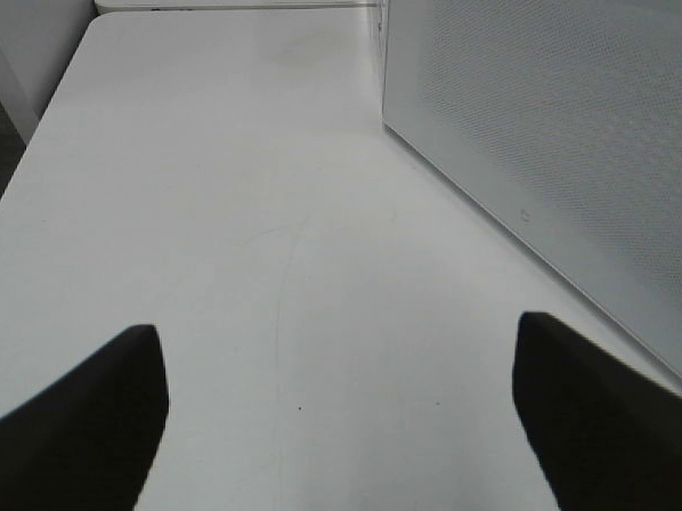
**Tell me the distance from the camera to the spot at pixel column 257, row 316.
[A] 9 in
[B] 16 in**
[B]

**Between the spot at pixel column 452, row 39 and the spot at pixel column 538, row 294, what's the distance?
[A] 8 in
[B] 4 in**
[A]

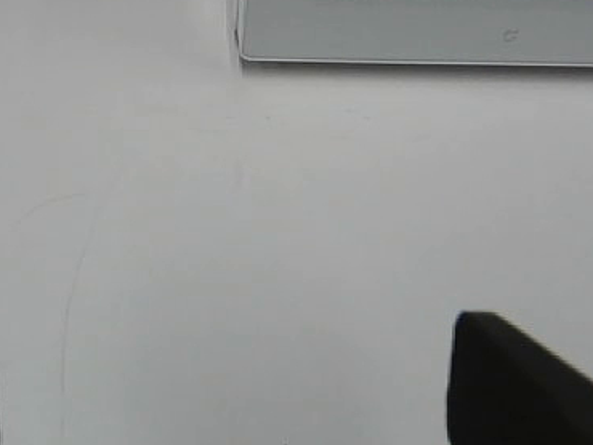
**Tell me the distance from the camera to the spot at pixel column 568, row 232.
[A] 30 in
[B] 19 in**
[B]

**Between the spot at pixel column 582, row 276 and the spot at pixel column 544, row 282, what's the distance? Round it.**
1 in

